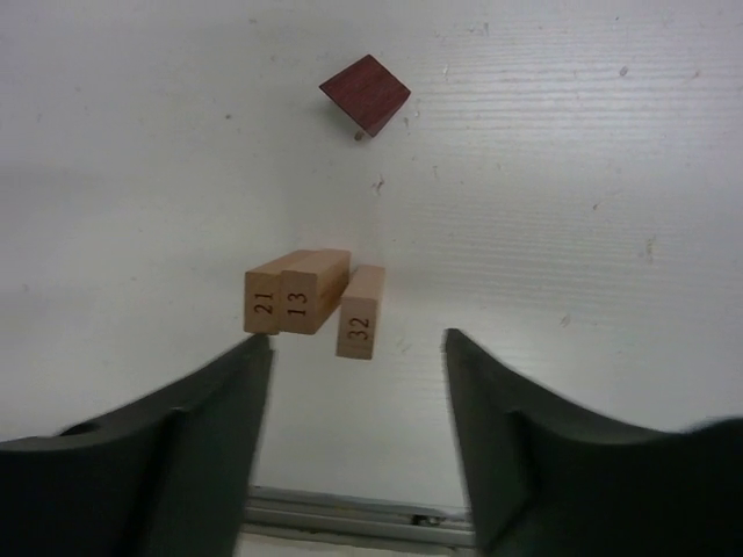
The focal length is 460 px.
If the gripper's fingertips can go 3 inches, is the dark reddish-brown block near (365, 89) too far away to reach in a straight line? Answer yes or no. -> yes
Can you tell me whether moving the gripper 3 inches forward would leave its fingertips short of the light tan block near (362, 296)? Answer yes or no. -> no
In the camera image, is the light tan block near (362, 296) up or down from the dark reddish-brown block near (365, 89)? -> down
